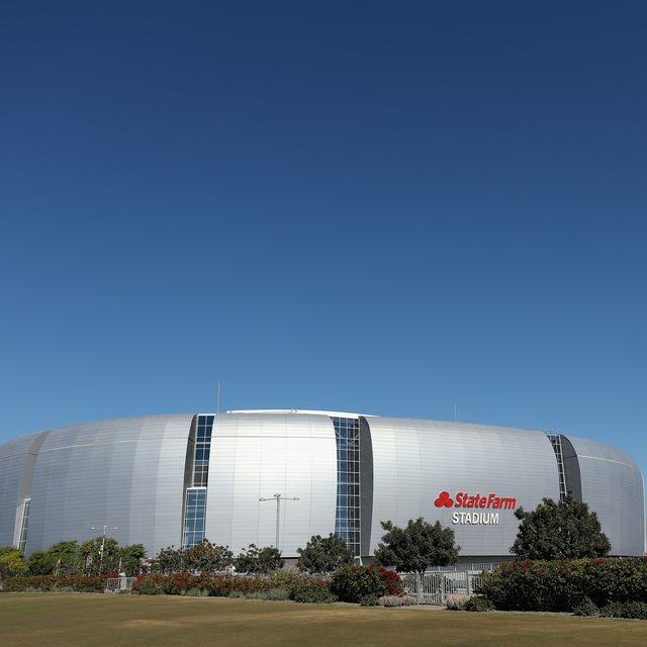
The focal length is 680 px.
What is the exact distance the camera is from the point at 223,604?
3684 cm

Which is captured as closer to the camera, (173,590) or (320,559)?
(173,590)

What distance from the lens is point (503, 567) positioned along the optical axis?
30.5 metres

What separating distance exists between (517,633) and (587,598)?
8.04m

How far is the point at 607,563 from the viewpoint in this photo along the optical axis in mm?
26203

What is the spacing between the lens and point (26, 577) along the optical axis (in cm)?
7156

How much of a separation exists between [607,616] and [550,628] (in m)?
5.16

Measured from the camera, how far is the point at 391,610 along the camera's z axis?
30234mm

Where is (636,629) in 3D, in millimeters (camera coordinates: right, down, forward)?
(9327, 9116, 20281)

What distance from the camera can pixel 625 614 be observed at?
965 inches

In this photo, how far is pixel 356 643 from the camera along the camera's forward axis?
60.5ft

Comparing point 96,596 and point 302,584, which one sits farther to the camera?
point 96,596

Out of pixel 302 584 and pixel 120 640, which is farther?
pixel 302 584

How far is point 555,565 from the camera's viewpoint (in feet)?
92.0

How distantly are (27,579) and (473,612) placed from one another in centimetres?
5648

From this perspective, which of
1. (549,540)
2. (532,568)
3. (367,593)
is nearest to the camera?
(532,568)

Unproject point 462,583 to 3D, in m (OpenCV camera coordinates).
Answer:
(7.34, 13.75, 35.94)

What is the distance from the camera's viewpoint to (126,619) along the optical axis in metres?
28.0

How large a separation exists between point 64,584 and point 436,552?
3517 cm

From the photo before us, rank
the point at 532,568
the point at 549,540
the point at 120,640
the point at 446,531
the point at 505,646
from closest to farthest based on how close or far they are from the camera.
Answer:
the point at 505,646
the point at 120,640
the point at 532,568
the point at 549,540
the point at 446,531

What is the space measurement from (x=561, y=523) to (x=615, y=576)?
3292 centimetres

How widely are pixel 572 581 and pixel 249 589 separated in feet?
79.6

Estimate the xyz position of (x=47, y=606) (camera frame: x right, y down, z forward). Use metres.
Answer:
(-15.60, 15.94, 38.38)
